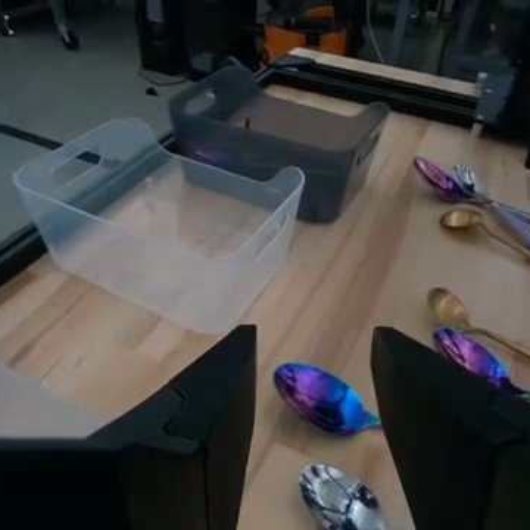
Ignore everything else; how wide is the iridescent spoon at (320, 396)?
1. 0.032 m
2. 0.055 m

1.

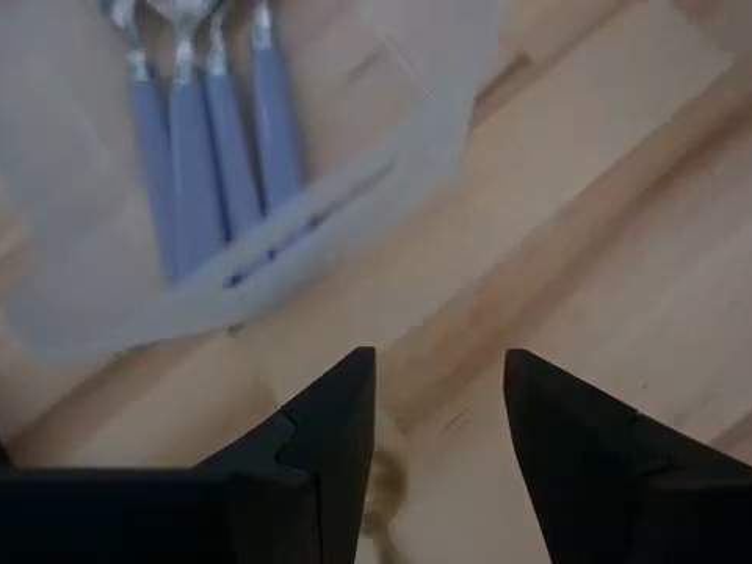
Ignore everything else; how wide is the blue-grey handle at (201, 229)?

0.015 m

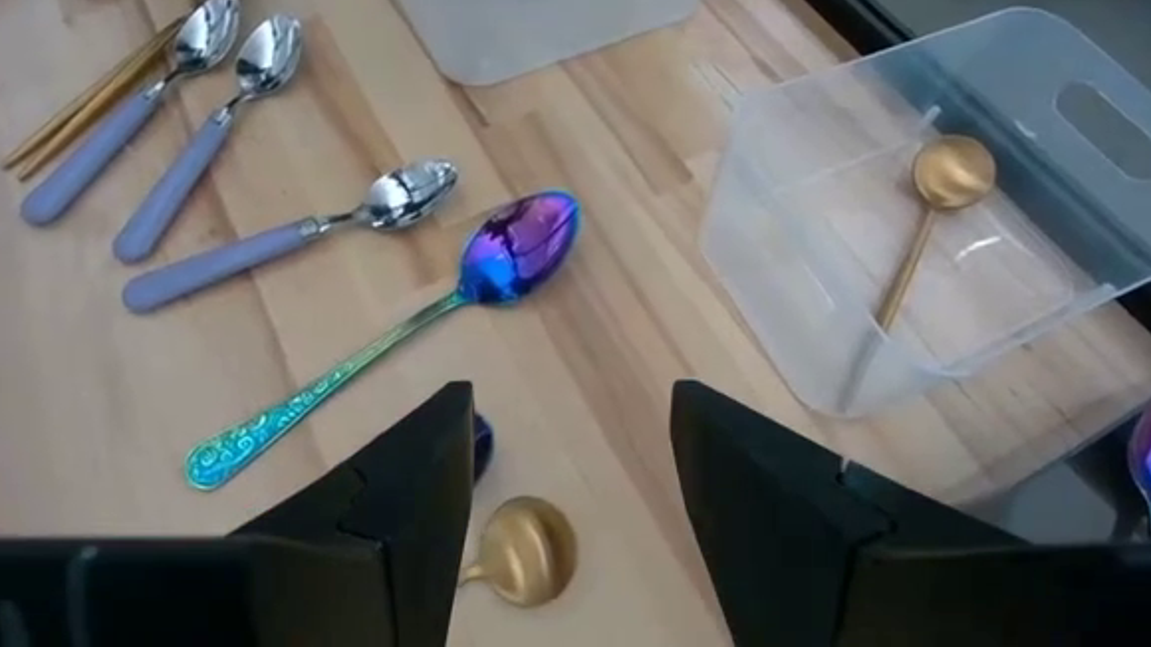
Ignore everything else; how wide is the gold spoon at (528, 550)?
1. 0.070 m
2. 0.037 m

2.

